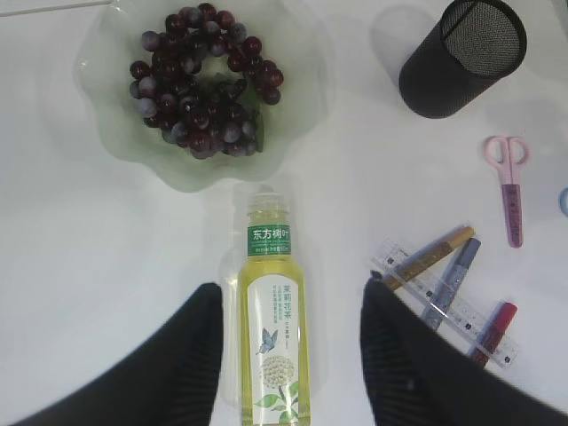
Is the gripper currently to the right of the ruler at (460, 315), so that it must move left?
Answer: no
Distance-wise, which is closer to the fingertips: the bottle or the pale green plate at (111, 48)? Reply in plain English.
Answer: My pick is the bottle.
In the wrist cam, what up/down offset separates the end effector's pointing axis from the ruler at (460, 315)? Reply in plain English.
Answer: Move 196 mm down.
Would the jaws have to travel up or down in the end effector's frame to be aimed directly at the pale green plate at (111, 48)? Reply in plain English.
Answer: Move up.
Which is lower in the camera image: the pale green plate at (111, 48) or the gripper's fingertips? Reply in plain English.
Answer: The gripper's fingertips are lower in the camera image.
